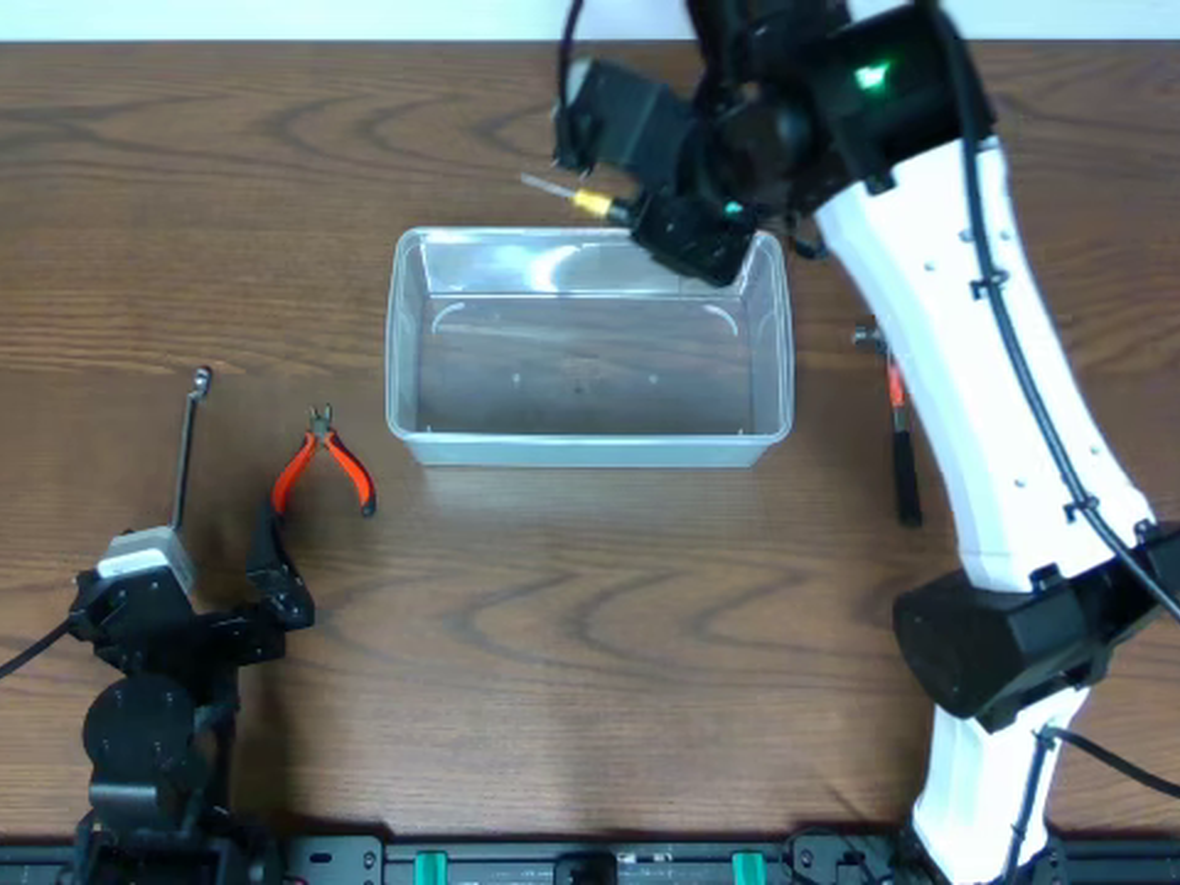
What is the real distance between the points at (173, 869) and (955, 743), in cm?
42.9
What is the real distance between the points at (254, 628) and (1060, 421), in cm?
46.9
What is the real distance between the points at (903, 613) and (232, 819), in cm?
43.2
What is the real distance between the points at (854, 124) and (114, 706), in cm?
46.0
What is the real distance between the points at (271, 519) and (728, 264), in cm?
34.5
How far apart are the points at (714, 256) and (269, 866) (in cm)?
47.7
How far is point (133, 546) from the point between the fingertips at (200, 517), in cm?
4.9
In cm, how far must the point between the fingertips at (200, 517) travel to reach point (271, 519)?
5.4
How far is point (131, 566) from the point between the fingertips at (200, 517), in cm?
5.7
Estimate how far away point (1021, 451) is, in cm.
44.5
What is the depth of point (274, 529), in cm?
75.5
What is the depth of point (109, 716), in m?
0.587
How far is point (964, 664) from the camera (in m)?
0.497
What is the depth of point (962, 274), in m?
0.446
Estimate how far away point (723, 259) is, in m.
0.626
